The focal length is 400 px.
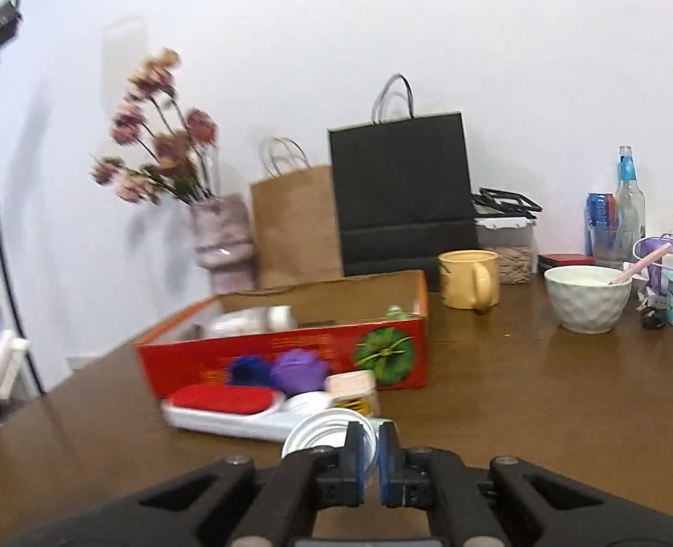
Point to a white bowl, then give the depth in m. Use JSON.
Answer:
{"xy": [587, 297], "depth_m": 0.390}

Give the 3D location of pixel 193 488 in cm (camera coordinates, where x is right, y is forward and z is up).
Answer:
(-3.3, 7.3, -4.5)

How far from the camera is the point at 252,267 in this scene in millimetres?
882

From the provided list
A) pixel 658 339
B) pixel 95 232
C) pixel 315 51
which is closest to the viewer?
pixel 658 339

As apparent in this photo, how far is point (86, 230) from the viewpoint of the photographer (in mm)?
1090

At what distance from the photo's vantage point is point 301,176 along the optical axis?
80.4cm

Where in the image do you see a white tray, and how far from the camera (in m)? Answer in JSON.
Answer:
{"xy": [231, 417], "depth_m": 0.314}

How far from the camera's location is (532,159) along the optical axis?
28.12 inches

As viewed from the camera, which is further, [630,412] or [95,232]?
[95,232]

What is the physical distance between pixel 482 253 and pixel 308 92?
51.2 centimetres

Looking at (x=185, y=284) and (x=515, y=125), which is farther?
(x=185, y=284)

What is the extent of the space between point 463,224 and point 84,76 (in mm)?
1230

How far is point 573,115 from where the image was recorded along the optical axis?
664mm

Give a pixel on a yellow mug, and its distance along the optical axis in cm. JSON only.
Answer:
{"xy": [467, 279], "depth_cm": 56.3}

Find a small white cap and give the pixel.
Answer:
(316, 433)

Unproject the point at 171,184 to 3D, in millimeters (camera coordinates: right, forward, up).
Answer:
(-372, 825, 210)

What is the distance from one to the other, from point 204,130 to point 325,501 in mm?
745

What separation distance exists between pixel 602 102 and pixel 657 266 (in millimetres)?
409

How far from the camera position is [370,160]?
2.322 feet

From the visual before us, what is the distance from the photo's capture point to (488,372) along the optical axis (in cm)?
36.9

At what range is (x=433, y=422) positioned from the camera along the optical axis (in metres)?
0.302
